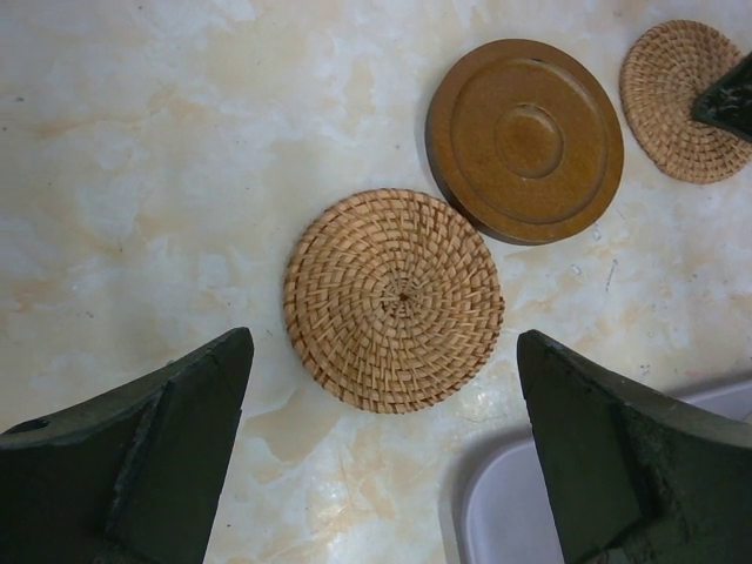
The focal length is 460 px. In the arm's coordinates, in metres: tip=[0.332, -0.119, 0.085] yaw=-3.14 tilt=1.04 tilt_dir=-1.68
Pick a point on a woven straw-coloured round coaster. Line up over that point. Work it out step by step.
Woven straw-coloured round coaster: pixel (395, 302)
Spot straight below the gripper: (359, 346)
Gap right in the picture ≈ 0.017 m
Gap up in the picture ≈ 0.021 m
Picture right, in the arm's axes = (cos(yaw), sin(yaw)) = (cos(-3.14), sin(-3.14)) = (-1.000, -0.002)
Picture up, in the arm's axes = (-sin(yaw), cos(yaw)) = (0.002, -1.000)
Move = gap right * picture right + gap up * picture up = 0.017 * (-1.000, -0.002) + 0.021 * (0.002, -1.000) = (-0.017, -0.021) m
New position = tip + move = (0.332, -0.119) + (-0.017, -0.021) = (0.315, -0.140) m
Length of the move = sqrt((-0.017)^2 + (-0.021)^2) = 0.027 m
Already lined up (within 0.02 m)? 0.027 >= 0.02, so no
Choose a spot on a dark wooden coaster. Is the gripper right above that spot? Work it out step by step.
Dark wooden coaster: pixel (523, 132)
Spot straight below the gripper: (359, 346)
Gap right in the picture ≈ 0.084 m
Gap up in the picture ≈ 0.111 m
Picture right, in the arm's axes = (cos(yaw), sin(yaw)) = (cos(-3.14), sin(-3.14)) = (-1.000, -0.002)
Picture up, in the arm's axes = (-sin(yaw), cos(yaw)) = (0.002, -1.000)
Move = gap right * picture right + gap up * picture up = 0.084 * (-1.000, -0.002) + 0.111 * (0.002, -1.000) = (-0.084, -0.111) m
New position = tip + move = (0.332, -0.119) + (-0.084, -0.111) = (0.248, -0.230) m
Length of the move = sqrt((-0.084)^2 + (-0.111)^2) = 0.139 m
Lined up (within 0.02 m)? 0.139 >= 0.02, so no
